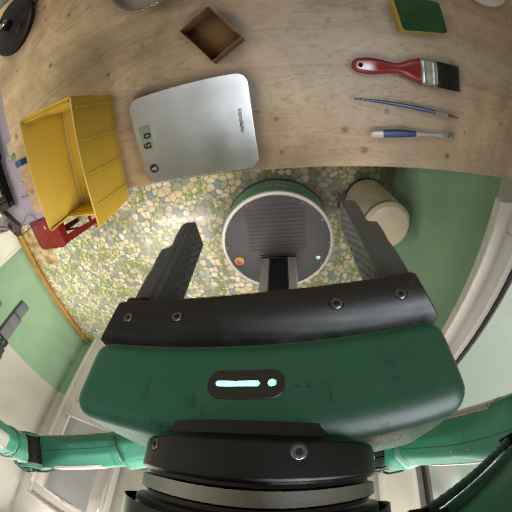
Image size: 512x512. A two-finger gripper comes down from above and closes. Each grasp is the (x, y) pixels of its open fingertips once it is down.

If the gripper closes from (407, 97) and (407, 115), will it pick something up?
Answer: Yes

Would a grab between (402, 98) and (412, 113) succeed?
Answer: No

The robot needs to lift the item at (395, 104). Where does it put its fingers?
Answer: [[412, 115], [413, 98]]

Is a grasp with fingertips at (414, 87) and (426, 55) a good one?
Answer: Yes

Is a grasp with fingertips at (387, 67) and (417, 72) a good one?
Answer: No

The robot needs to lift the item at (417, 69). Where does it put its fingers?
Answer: [[406, 86], [420, 52]]

